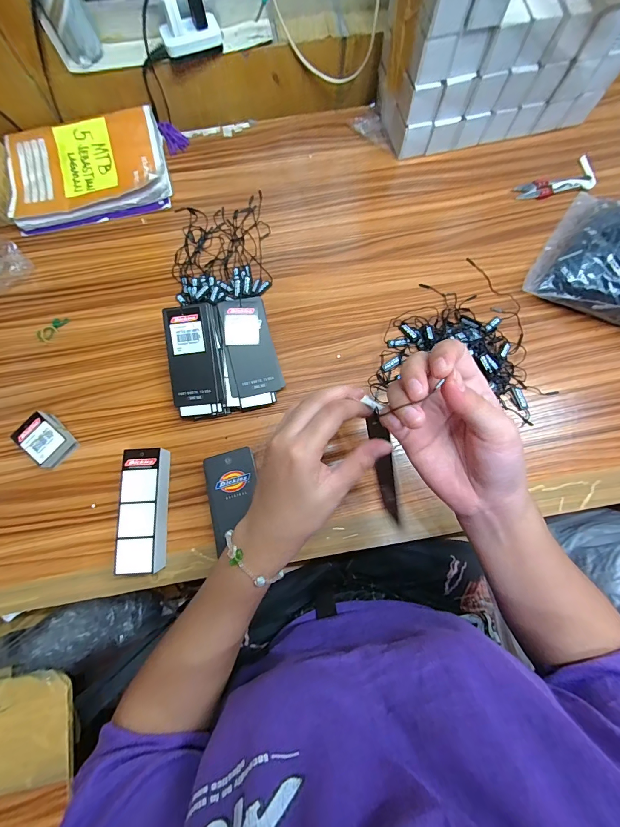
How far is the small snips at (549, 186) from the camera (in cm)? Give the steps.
Edges: (517, 199), (591, 164)
True size ~ 11.1 cm
Size in the image = sqrt((591 - 517)**2 + (199 - 164)**2) = 82 px
Focal length ~ 340 px
Depth = focal length * true size / size in the image = 340 * 11.1 / 82 = 46.0 cm
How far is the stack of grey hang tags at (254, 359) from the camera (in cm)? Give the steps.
Edges: (237, 300), (252, 406)
True size ~ 12.3 cm
Size in the image = sqrt((252 - 237)**2 + (406 - 300)**2) = 107 px
Depth = focal length * true size / size in the image = 340 * 12.3 / 107 = 39.1 cm
